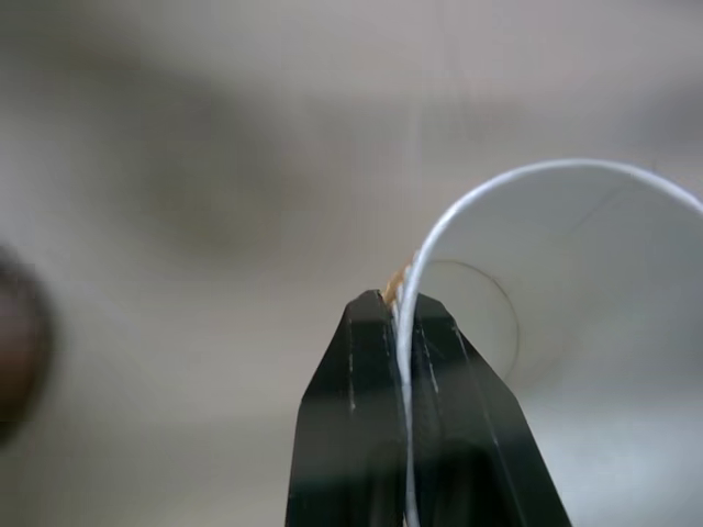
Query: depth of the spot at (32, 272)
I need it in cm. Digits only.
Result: 16
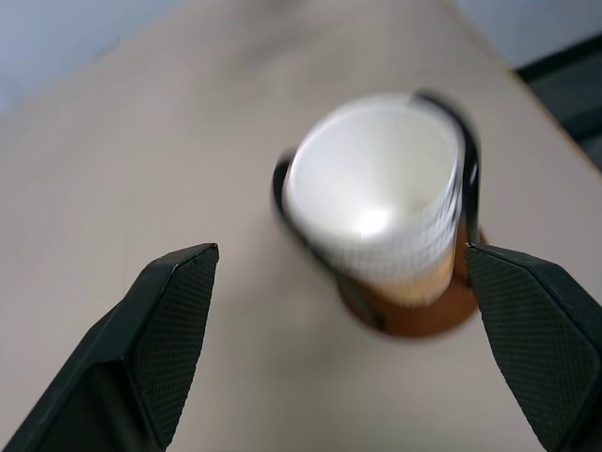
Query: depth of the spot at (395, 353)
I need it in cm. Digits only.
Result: 23
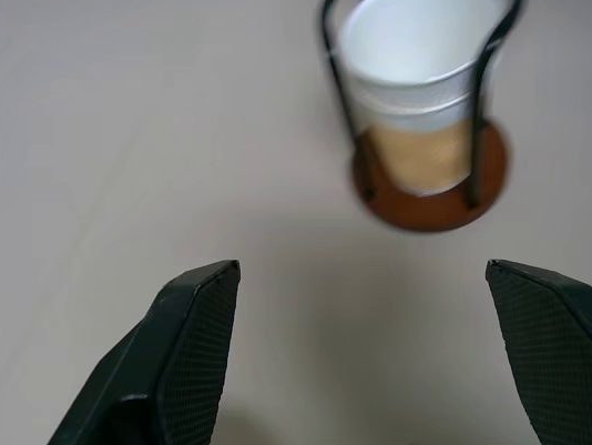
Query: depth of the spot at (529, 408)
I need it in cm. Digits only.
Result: 8
